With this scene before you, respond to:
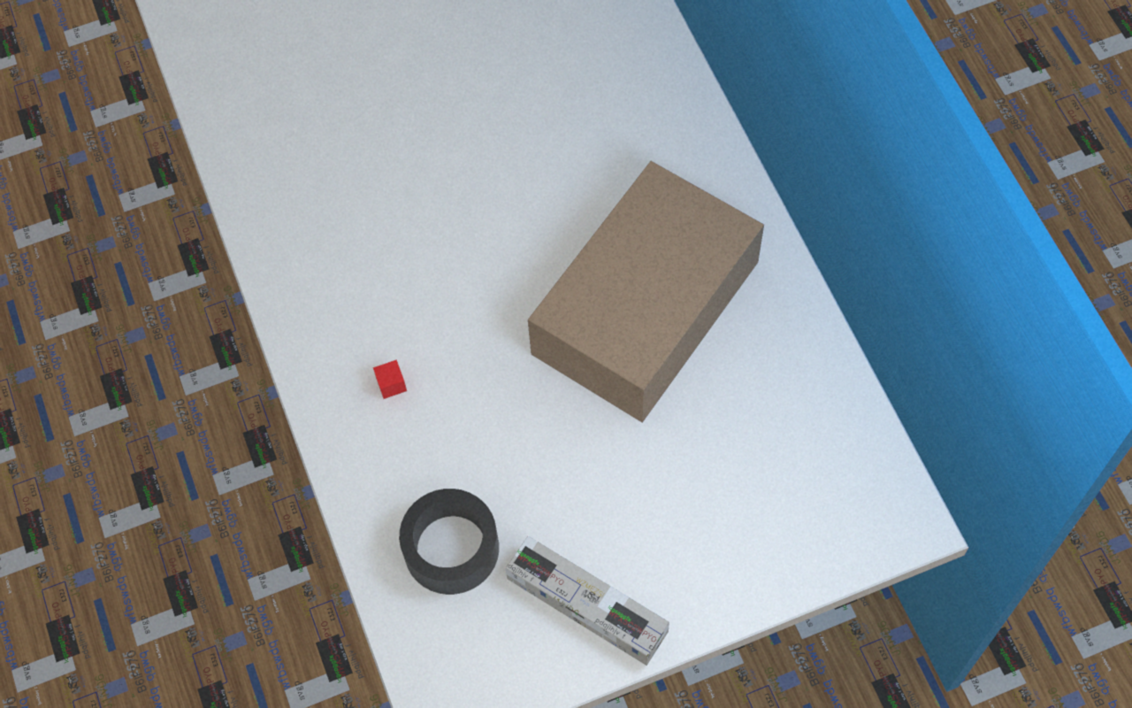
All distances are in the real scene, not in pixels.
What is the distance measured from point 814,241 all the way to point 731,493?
619mm

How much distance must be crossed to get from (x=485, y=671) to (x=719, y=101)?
2.563ft

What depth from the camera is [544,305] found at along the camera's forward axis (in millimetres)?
1907

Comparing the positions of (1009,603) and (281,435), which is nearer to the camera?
(1009,603)

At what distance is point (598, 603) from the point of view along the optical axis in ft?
5.940

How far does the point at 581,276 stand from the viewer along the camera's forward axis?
1922 mm

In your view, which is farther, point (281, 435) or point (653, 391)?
point (281, 435)

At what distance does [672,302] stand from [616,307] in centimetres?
6.3

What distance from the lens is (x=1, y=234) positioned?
9.763ft

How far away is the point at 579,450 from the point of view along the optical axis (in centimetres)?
193.0

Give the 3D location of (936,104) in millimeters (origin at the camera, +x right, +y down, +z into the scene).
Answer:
(402, -270, 1830)

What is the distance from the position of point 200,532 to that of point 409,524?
98.0cm

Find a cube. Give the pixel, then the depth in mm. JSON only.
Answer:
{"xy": [390, 379], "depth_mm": 1942}

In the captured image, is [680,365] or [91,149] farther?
[91,149]

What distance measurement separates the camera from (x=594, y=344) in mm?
1884

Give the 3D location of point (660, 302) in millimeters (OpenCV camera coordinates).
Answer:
(106, -58, 1905)

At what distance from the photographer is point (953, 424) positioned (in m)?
2.135

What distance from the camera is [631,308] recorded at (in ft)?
6.243
